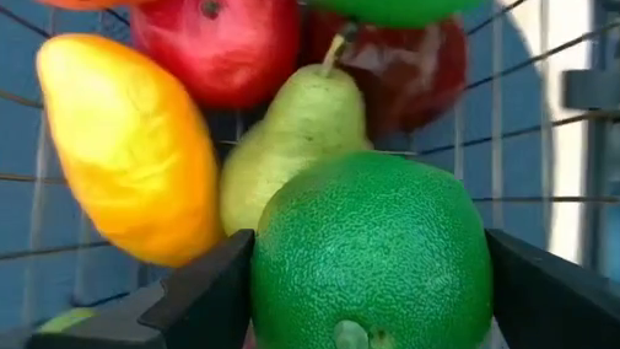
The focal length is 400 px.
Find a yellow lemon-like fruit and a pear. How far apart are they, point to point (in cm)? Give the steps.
Yellow lemon-like fruit: pixel (131, 151), depth ≈ 15.0 cm
Pear: pixel (303, 127), depth ≈ 15.5 cm
Difference across the image ≈ 6.6 cm
Depth difference = 15.5 - 15.0 = 0.5 cm
Distance = √(difference across the image² + depth difference²) = √(6.6² + 0.5²) = 6.6 cm
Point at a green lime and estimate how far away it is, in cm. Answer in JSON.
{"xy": [370, 285], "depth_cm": 8.0}
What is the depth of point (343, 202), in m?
0.09
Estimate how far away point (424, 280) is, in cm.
8.1
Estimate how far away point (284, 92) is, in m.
0.16
